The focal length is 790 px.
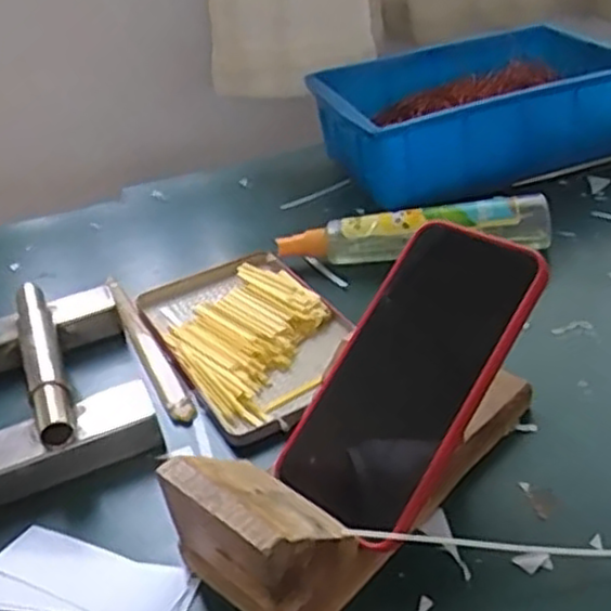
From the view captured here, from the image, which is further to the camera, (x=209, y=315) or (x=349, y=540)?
(x=209, y=315)

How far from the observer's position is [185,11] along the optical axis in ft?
3.25

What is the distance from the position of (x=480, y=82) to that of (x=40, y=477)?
0.54 m

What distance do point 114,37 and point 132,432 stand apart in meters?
0.72

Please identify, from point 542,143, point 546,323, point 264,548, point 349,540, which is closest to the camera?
point 264,548

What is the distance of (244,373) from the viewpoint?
0.53 meters

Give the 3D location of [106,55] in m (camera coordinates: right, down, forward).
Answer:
(-0.265, -0.333, 1.069)

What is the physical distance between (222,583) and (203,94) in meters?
0.77

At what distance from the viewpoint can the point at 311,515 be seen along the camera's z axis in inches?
14.61

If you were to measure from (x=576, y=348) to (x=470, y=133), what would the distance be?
0.811ft

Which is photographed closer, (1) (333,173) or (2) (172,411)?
(2) (172,411)

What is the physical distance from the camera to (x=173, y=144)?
1.07m

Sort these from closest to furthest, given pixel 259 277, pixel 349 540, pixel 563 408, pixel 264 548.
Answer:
pixel 264 548, pixel 349 540, pixel 563 408, pixel 259 277

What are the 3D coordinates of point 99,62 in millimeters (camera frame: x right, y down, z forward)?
(-276, -326, 1076)

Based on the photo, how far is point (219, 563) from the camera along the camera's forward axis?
0.37 meters

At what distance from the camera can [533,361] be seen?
1.672ft

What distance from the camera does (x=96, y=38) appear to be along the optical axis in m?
1.06

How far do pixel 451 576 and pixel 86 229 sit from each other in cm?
51.8

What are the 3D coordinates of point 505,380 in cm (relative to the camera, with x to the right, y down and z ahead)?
(11.7, 4.4, 46.1)

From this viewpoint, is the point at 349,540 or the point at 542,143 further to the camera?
the point at 542,143

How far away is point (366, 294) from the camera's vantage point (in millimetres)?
604

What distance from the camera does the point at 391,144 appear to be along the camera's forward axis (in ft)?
2.15

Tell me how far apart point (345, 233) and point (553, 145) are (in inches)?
9.08
